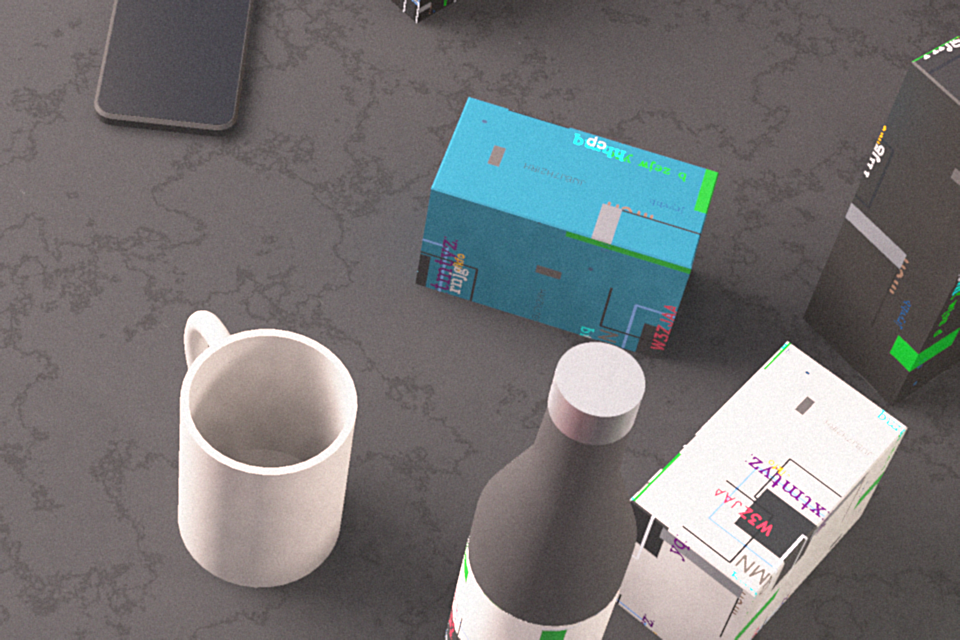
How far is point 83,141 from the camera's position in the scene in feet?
3.306

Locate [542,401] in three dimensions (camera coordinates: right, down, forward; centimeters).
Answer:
(2.9, 3.8, 94.9)

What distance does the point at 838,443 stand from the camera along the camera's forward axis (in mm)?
863

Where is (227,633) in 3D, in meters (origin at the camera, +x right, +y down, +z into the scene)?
(-0.106, 0.132, 0.856)

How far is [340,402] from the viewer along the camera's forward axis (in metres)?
0.845

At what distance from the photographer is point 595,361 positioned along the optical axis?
0.677 m

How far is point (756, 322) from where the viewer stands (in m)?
0.993

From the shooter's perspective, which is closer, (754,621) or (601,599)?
(601,599)

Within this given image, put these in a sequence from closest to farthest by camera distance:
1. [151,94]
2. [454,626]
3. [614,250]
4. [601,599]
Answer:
[601,599] < [454,626] < [614,250] < [151,94]

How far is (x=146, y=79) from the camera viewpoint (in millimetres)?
1027

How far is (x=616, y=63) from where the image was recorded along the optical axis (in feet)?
3.568

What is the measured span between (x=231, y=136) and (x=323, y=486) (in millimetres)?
261

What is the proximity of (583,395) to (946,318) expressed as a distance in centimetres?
31.4

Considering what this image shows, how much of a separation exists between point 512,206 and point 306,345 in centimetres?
13.5

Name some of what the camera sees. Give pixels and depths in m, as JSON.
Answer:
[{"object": "box", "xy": [564, 227], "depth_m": 0.919}]

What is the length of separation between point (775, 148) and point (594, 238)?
18.7cm

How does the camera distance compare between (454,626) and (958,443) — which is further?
(958,443)

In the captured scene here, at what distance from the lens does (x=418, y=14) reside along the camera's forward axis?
3.543 feet
